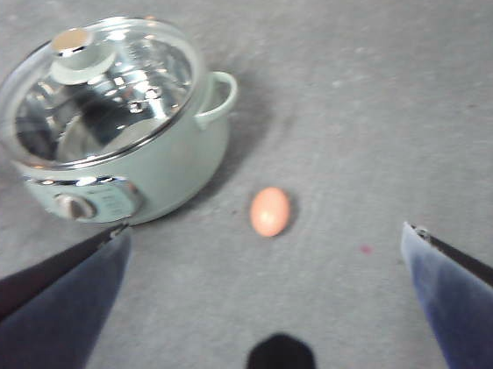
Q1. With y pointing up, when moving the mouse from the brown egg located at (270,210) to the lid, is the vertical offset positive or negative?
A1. positive

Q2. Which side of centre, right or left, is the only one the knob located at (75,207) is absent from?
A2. right

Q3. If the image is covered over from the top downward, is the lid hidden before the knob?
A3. yes

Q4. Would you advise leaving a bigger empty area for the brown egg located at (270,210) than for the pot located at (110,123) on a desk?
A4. no

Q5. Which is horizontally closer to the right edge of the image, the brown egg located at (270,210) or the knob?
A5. the brown egg

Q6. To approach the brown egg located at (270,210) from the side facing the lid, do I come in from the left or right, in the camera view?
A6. left

